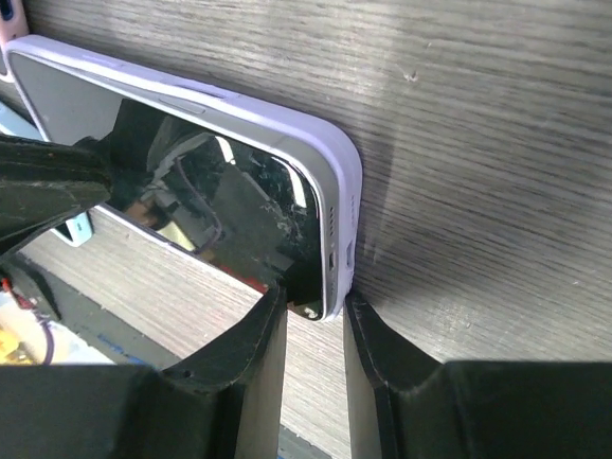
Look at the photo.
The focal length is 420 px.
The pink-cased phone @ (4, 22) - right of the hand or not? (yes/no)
No
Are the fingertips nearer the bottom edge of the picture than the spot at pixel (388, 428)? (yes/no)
No
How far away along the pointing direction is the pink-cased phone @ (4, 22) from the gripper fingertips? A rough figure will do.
7 centimeters
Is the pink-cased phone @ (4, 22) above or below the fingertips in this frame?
Above
